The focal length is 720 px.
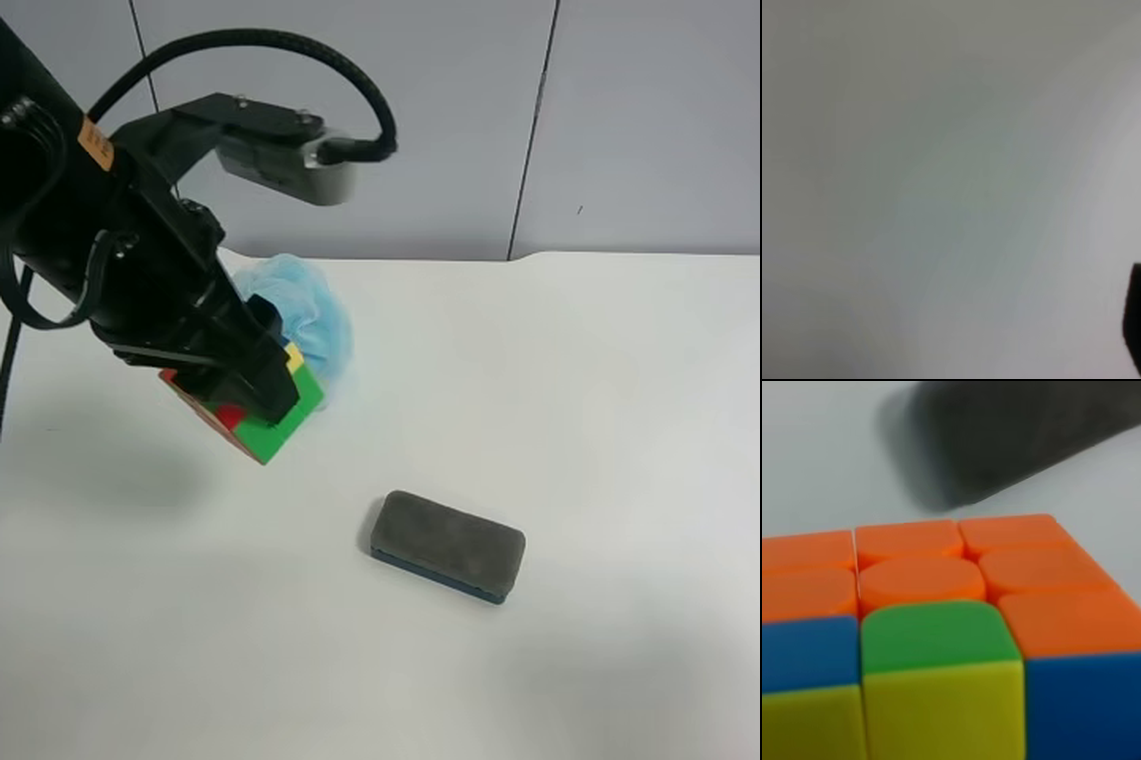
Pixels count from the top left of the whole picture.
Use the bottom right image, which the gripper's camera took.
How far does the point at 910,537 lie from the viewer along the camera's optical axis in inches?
4.81

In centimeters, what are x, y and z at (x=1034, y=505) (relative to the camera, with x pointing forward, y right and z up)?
(32.5, 3.7, 2.9)

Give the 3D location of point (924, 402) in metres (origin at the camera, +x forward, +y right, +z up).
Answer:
(0.299, -0.011, 0.069)

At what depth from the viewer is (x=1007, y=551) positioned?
0.374 ft

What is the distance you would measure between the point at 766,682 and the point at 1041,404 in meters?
0.244

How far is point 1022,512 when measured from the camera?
12.74 inches

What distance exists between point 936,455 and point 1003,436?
3.0 centimetres

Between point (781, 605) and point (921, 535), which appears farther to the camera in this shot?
point (921, 535)

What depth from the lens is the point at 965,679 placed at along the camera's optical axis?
81 millimetres

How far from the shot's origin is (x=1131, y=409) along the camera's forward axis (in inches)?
12.32

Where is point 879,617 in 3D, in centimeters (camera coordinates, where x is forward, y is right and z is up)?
(9.3, -0.9, -0.6)

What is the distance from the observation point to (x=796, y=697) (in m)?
0.078

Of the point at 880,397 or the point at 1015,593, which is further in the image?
the point at 880,397

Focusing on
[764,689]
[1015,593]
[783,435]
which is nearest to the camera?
[764,689]

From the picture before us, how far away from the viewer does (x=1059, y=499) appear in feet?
1.075

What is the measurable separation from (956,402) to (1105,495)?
0.085 metres

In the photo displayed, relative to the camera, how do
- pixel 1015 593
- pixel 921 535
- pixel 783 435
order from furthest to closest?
1. pixel 783 435
2. pixel 921 535
3. pixel 1015 593

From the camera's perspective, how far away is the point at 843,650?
85 millimetres

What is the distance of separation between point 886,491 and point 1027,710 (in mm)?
233

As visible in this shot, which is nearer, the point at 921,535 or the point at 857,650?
the point at 857,650

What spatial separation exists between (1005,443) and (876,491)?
0.058m

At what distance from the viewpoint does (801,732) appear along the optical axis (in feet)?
0.259
